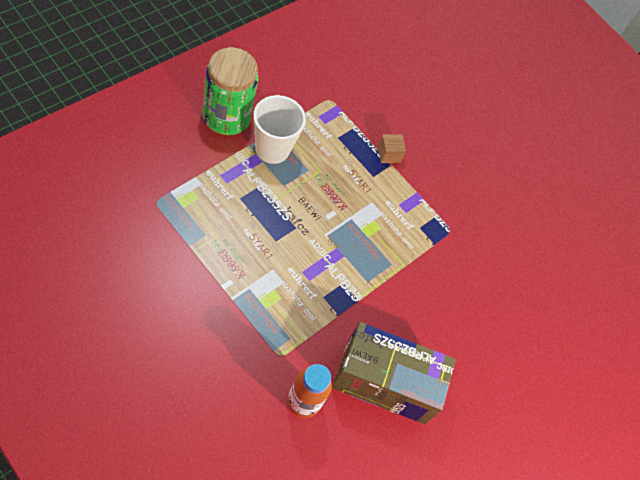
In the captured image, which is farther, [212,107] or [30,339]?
[212,107]

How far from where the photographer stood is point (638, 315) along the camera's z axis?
115.2cm

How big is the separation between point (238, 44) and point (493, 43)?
1.363 feet

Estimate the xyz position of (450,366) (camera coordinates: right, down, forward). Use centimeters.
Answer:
(15.7, 15.2, 98.9)

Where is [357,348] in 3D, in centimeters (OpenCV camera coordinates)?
(4.5, 12.9, 97.8)

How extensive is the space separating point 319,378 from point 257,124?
0.357 m

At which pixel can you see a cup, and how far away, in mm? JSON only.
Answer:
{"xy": [278, 123], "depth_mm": 1153}

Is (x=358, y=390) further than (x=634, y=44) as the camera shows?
No

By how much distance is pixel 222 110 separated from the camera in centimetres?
110.8

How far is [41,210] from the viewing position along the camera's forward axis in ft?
3.487

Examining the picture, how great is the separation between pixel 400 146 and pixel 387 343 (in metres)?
0.318

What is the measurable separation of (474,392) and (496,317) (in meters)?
0.113

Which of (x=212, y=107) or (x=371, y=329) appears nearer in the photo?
(x=371, y=329)

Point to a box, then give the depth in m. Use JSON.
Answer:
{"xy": [394, 373], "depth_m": 0.972}

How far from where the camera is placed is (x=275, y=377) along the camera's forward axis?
3.341 ft

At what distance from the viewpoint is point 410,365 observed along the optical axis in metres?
0.980

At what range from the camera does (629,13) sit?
2.059 metres

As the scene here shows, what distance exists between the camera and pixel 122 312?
1021 millimetres

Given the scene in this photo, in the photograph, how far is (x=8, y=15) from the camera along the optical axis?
6.844 feet
